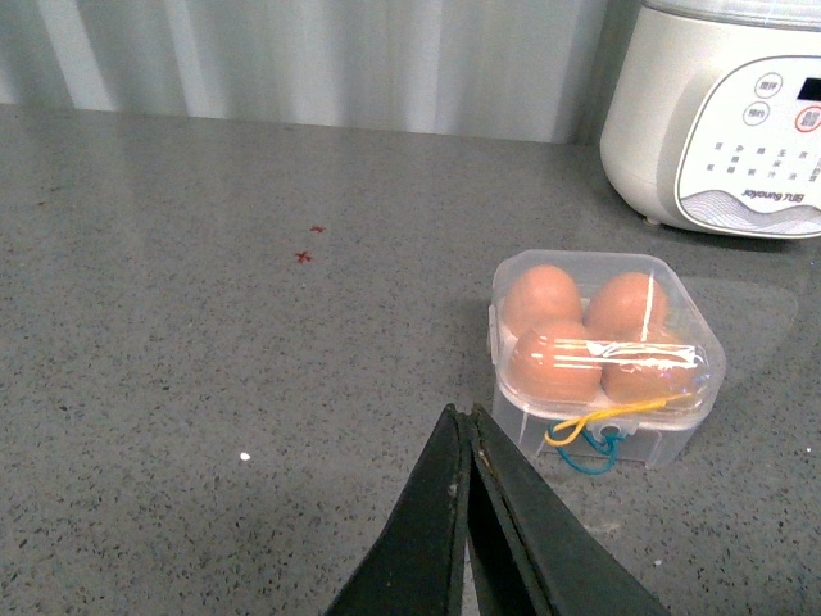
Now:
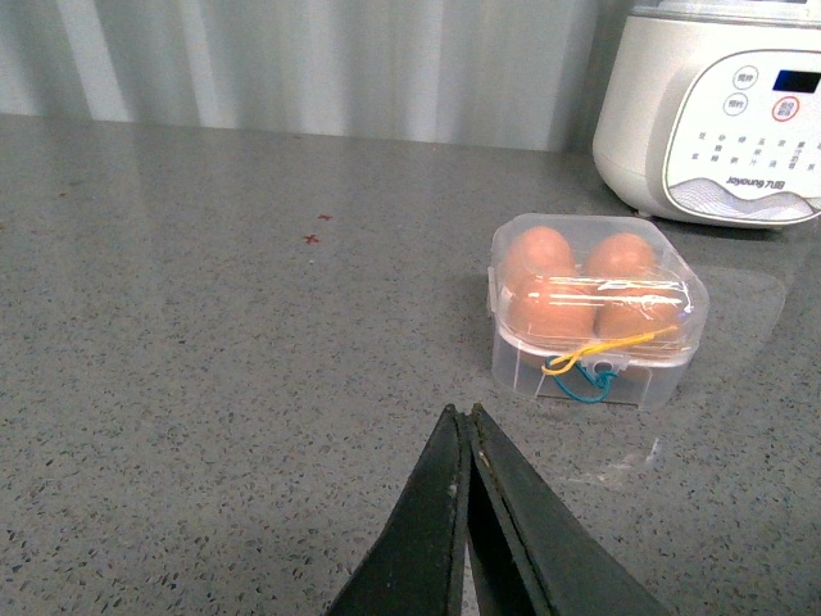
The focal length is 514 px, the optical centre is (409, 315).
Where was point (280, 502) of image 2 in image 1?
[267, 590]
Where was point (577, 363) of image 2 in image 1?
[583, 430]
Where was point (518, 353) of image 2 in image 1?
[521, 414]
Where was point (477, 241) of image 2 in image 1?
[478, 258]
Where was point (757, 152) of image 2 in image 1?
[776, 163]
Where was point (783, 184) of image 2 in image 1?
[802, 197]
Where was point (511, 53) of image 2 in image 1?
[515, 39]
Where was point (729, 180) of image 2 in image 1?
[745, 192]
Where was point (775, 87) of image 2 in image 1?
[800, 96]
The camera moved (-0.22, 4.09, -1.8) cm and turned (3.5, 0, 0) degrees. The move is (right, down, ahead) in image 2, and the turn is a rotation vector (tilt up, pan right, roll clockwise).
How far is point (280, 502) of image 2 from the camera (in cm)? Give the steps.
Same point in image 1: (267, 590)
Lens distortion: small
With the camera's turn undone = (267, 590) rotated by (-3.5, 0, 0) degrees = (262, 632)
Shift in y = 632 - 502 = 130 px
Pixels from centre = 632 - 315 = 317 px
Depth = (focal length * move down - pixels from centre * move ahead) / shift = (514 * 4.09 - 317 * (-1.8)) / 130 = (2102.26 - (-570.6)) / 130 = 2672.86 / 130 = 20.6 cm
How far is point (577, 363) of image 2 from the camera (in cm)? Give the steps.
Same point in image 1: (583, 430)
Lens distortion: small
With the camera's turn undone = (583, 430) rotated by (-3.5, 0, 0) degrees = (586, 463)
Shift in y = 463 - 363 = 100 px
Pixels from centre = 463 - 315 = 148 px
Depth = (focal length * move down - pixels from centre * move ahead) / shift = (514 * 4.09 - 148 * (-1.8)) / 100 = (2102.26 - (-266.4)) / 100 = 2368.66 / 100 = 23.7 cm
